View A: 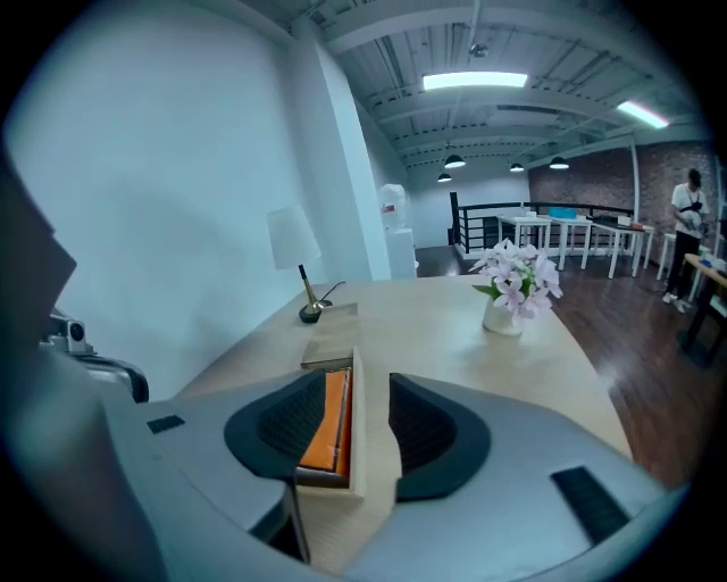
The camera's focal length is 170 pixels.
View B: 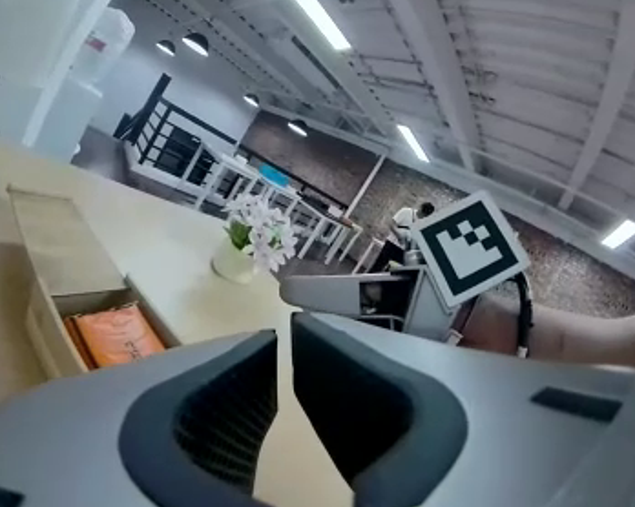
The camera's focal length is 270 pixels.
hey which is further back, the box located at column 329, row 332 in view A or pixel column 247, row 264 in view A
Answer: Pixel column 247, row 264 in view A.
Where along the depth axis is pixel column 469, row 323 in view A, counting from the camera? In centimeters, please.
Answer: 39.7 centimetres.
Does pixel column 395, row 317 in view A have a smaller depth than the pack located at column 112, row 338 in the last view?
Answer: No.
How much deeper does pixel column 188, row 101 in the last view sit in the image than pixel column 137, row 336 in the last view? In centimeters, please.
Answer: 391.1 centimetres.
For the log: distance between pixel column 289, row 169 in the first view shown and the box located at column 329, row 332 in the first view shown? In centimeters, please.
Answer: 92.4 centimetres.
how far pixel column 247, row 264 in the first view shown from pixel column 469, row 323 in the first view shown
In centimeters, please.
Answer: 79.3 centimetres.
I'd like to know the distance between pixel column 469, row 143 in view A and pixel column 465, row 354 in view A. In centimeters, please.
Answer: 563.1 centimetres.
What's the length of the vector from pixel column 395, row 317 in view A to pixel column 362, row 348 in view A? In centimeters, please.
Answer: 14.9 centimetres.
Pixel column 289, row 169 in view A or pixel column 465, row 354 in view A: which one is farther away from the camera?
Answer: Pixel column 289, row 169 in view A.
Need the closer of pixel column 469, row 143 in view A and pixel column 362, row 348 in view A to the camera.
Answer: Pixel column 362, row 348 in view A.
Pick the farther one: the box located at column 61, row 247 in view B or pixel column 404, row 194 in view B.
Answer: Pixel column 404, row 194 in view B.
